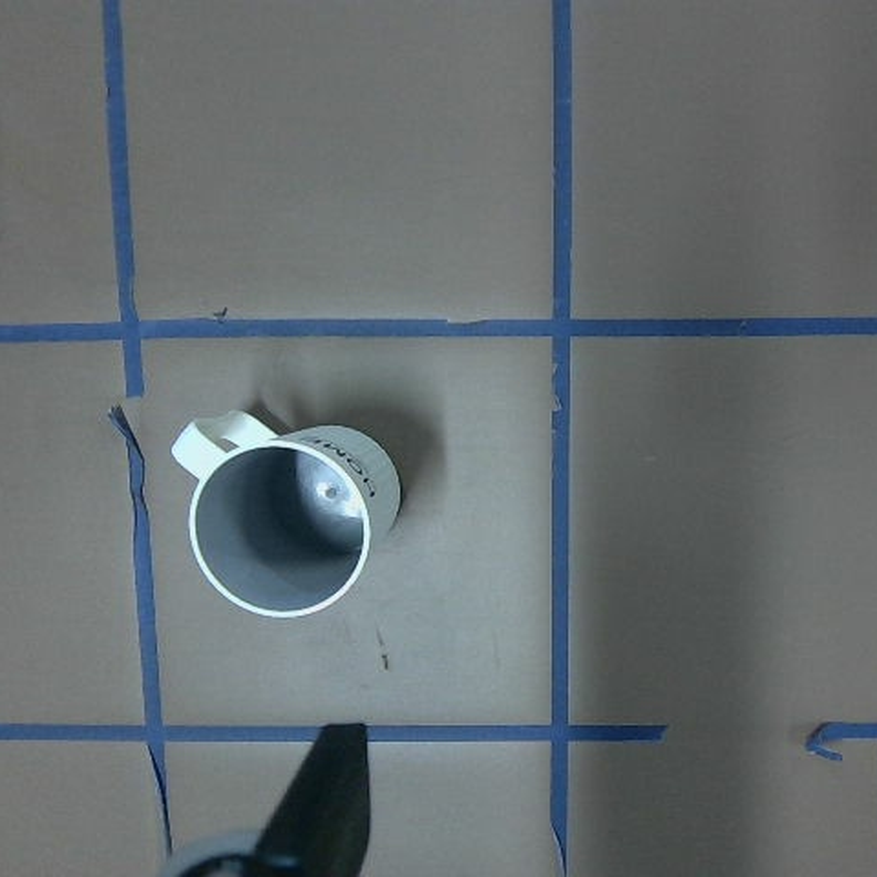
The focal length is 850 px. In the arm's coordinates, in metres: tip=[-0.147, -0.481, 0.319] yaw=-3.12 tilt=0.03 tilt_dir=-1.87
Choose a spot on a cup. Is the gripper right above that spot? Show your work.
Cup: pixel (291, 510)
Spot straight below the gripper: (575, 495)
Error right in the image ≈ -0.162 m
Error up in the image ≈ -0.006 m
Image right, in the arm's axes = (cos(yaw), sin(yaw)) = (cos(-3.12), sin(-3.12)) = (-1.000, -0.022)
Image up, in the arm's axes = (-sin(yaw), cos(yaw)) = (0.022, -1.000)
Move = error right × image right + error up × image up = -0.162 × (-1.000, -0.022) + (-0.006) × (0.022, -1.000) = (0.162, 0.010) m
Target = tip + move = (-0.147, -0.481) + (0.162, 0.010) = (0.015, -0.471) m
Distance to move = √(0.162² + 0.010²) = 0.162 m
Lined up (within 0.02 m)? 0.162 ≥ 0.02, so no
